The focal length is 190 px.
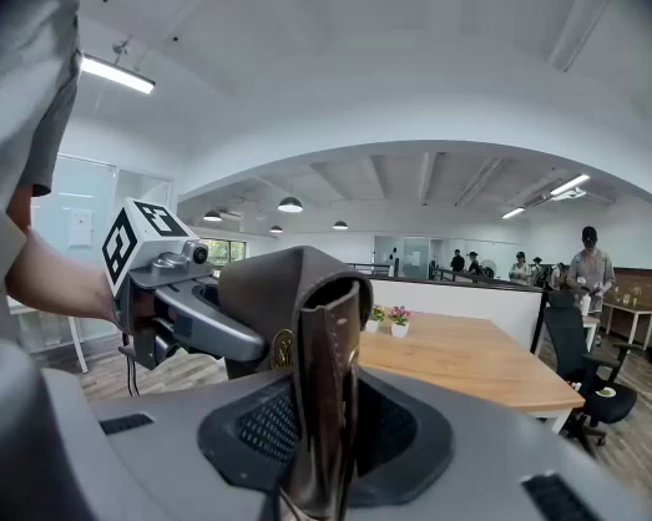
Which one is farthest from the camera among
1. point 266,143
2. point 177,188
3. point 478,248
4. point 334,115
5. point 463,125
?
point 478,248

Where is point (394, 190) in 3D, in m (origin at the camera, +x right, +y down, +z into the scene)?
(2.395, -2.520, 6.237)

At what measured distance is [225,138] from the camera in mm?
2372

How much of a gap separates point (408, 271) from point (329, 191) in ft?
14.042

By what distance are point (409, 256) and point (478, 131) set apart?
20.609ft

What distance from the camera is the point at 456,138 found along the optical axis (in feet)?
4.044

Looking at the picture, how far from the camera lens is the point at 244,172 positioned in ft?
7.294

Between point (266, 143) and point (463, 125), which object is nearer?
point (463, 125)

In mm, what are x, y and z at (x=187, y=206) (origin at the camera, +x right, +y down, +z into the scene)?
(-4411, -1774, 5224)

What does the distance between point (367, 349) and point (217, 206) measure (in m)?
6.891

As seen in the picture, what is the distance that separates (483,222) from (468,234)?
0.772m

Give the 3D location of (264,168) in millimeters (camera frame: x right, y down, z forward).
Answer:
(-741, -1110, 2129)

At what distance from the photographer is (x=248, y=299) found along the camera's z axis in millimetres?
137

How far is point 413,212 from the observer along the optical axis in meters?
6.614

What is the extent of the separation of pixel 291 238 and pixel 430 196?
586.2 centimetres

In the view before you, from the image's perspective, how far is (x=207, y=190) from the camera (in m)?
2.737

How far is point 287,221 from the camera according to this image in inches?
322.27

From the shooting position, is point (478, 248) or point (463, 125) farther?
point (478, 248)

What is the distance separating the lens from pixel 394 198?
669.2 cm

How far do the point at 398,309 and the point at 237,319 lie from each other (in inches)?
33.83

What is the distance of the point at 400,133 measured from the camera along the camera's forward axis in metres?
1.428

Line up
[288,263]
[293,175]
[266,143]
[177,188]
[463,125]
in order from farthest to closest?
1. [293,175]
2. [177,188]
3. [266,143]
4. [463,125]
5. [288,263]

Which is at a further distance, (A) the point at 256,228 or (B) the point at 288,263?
(A) the point at 256,228
